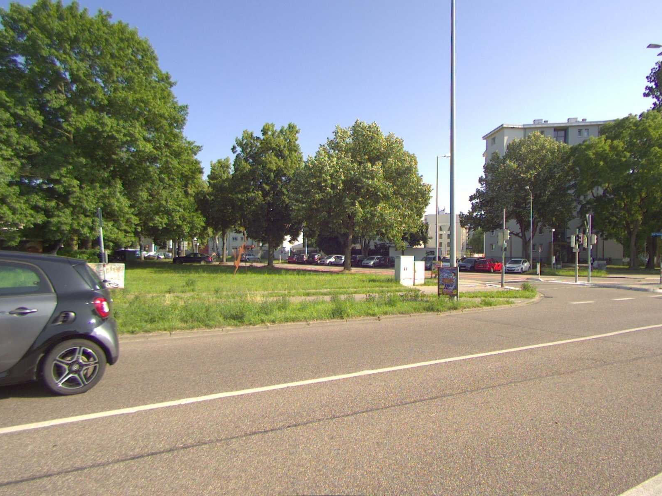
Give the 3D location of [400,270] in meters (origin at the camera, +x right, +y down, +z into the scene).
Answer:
(3.95, 1.21, 23.16)

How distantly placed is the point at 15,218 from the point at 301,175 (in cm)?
2013

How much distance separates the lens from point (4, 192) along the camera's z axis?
2700cm

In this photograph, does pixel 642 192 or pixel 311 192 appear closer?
pixel 311 192

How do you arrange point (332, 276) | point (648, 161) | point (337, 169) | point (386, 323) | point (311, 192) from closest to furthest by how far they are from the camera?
point (386, 323) < point (332, 276) < point (337, 169) < point (311, 192) < point (648, 161)

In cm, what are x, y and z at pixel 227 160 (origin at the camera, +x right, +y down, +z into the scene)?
(-1221, -996, 4801)

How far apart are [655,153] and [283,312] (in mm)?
47429

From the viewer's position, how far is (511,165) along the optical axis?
52.6 meters

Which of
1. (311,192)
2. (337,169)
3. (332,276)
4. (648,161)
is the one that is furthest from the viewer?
(648,161)

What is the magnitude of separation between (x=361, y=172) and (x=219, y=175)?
17.8 meters

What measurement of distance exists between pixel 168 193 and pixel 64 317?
34.4 m

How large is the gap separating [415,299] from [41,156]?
1203 inches

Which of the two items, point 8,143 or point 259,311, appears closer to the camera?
point 259,311

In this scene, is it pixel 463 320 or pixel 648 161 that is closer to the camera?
pixel 463 320

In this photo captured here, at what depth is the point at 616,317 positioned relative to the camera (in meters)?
10.1

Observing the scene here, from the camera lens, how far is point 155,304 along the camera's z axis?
506cm

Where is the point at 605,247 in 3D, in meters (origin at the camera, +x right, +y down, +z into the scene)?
(45.49, -0.11, 67.31)

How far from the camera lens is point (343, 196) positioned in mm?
28618

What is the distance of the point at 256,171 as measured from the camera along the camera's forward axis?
4255 centimetres

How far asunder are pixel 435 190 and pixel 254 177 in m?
17.1

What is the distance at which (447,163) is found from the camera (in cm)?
1325

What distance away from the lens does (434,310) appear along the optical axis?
11344 mm

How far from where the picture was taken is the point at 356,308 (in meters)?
10.5
